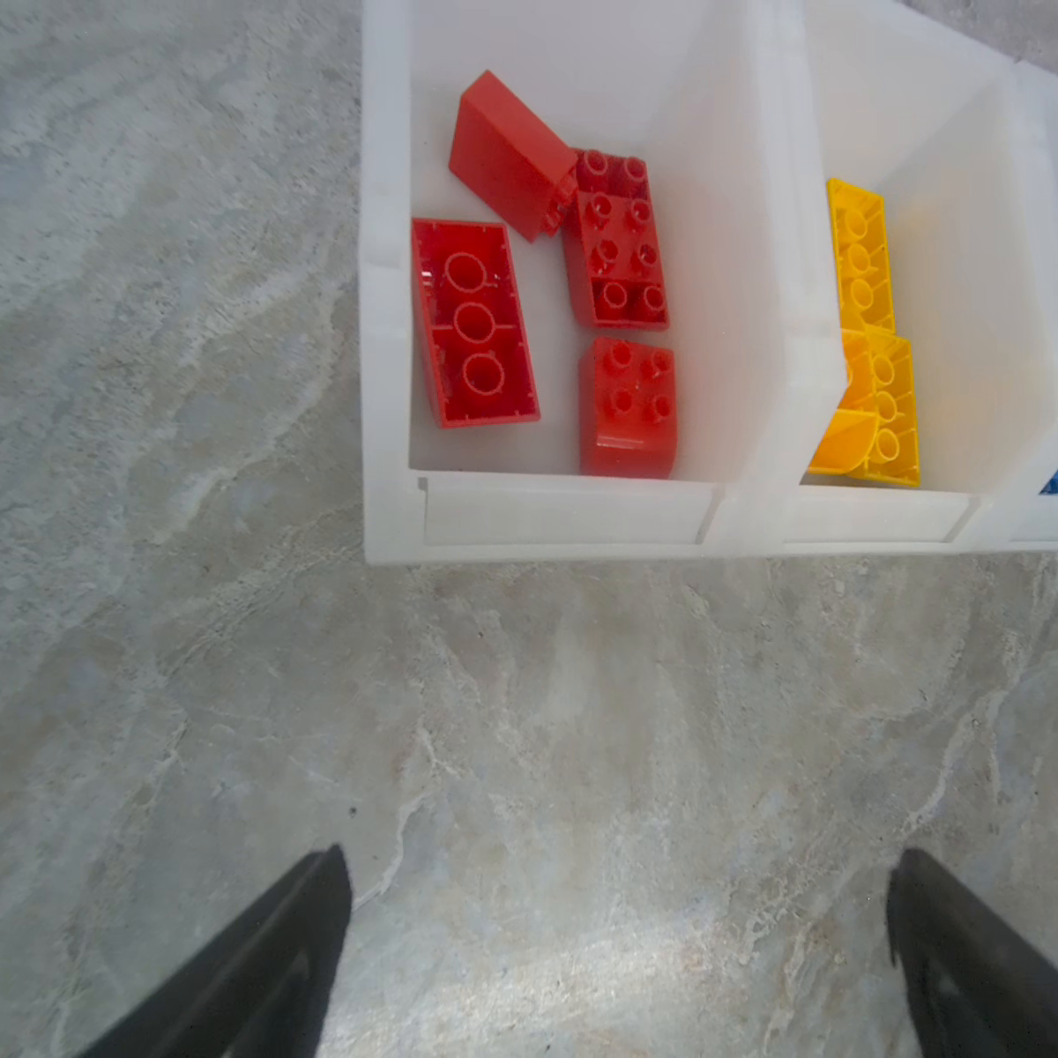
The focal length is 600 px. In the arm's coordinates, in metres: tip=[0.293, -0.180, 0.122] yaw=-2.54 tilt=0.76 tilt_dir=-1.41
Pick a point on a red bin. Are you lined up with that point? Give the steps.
Red bin: pixel (571, 523)
Where the gripper would land if it went straight down: (482, 777)
Offset right in the picture ≈ 0.016 m
Offset up in the picture ≈ 0.073 m
Picture right, in the arm's axes = (cos(yaw), sin(yaw)) = (cos(-2.54), sin(-2.54)) = (-0.824, -0.566)
Picture up, in the arm's axes = (-sin(yaw), cos(yaw)) = (0.566, -0.824)
Move = offset right · picture right + offset up · picture up = 0.016 · (-0.824, -0.566) + 0.073 · (0.566, -0.824) = (0.028, -0.069) m
Target = tip + move = (0.293, -0.180) + (0.028, -0.069) = (0.321, -0.249) m
Distance to move = √(0.028² + (-0.069)²) = 0.074 m
Lined up (within 0.02 m)? 0.074 ≥ 0.02, so no
